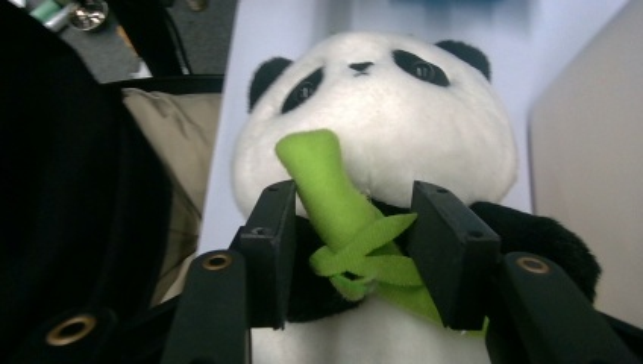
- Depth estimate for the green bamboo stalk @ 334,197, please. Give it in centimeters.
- 9.3 centimeters, roughly.
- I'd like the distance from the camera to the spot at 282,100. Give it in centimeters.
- That's 14.1 centimeters.
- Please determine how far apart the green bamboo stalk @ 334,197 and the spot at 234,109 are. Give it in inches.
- approx 7.3 inches
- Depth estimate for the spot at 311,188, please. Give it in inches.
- 3.7 inches, roughly.
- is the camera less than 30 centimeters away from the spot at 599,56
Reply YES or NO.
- YES
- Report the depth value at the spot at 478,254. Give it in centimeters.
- I'd say 7.0 centimeters.
